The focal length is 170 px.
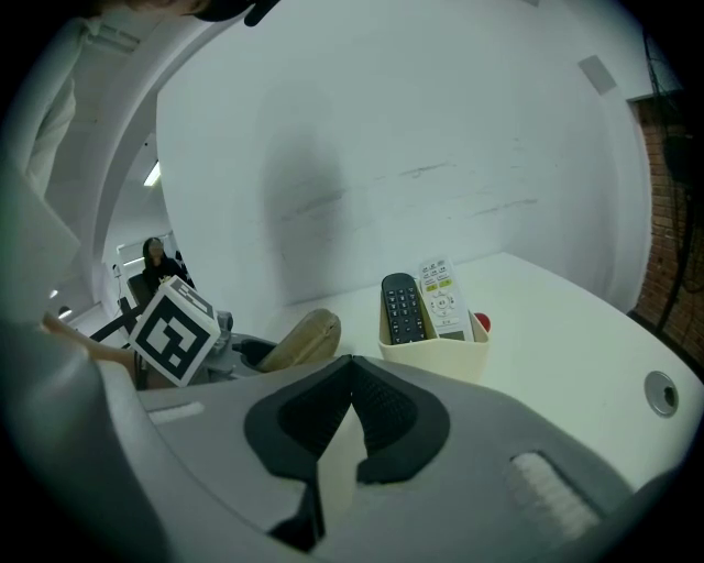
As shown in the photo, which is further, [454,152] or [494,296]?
[454,152]

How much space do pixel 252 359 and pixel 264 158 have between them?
51.2 centimetres

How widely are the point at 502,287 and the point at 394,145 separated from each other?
1.387 ft

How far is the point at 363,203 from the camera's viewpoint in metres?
0.416

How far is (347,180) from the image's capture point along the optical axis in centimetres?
39.8

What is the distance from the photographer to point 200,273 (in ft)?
1.832

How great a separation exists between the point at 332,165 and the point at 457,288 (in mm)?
414

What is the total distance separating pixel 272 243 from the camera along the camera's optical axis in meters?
0.483

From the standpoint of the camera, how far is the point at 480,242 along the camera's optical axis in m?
0.411

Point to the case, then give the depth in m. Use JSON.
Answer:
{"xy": [299, 340], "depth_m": 0.176}

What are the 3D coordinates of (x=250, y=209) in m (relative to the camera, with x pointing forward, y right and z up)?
(0.448, -0.319, 0.217)

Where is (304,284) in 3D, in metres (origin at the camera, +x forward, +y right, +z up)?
(0.522, -0.157, -0.017)

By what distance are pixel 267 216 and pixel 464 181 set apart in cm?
56.8

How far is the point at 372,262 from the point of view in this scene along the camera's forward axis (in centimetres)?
47.3

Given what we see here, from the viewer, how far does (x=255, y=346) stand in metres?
0.203

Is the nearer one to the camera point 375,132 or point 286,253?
point 375,132

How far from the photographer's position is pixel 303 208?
435 millimetres

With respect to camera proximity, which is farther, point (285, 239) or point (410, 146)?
point (285, 239)
